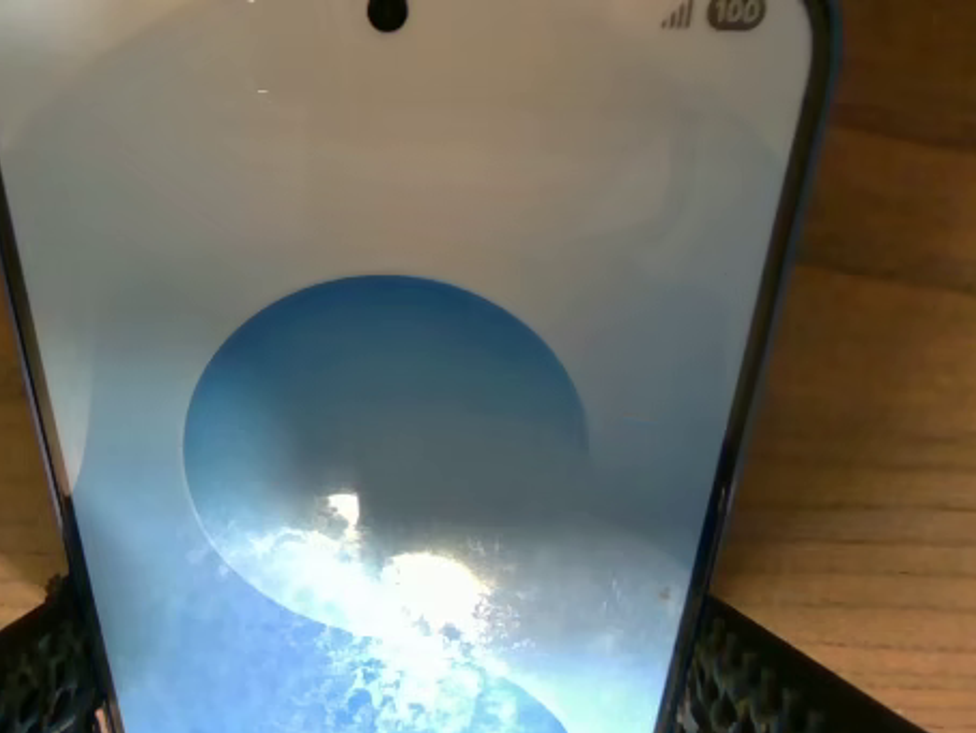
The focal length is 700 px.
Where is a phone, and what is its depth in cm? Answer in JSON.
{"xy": [394, 228], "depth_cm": 6.5}
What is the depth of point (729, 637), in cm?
7.9
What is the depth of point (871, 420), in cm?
8.1
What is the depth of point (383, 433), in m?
0.073
